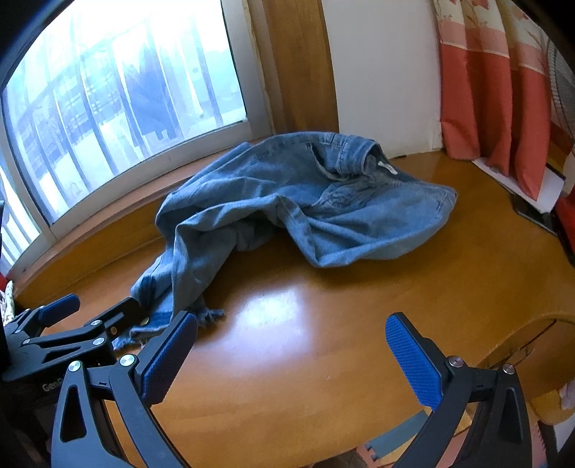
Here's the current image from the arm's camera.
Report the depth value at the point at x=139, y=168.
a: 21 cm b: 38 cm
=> b
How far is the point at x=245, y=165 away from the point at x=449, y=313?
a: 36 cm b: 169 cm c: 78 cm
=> a
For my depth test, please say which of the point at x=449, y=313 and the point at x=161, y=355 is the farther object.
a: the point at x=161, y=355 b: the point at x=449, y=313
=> b
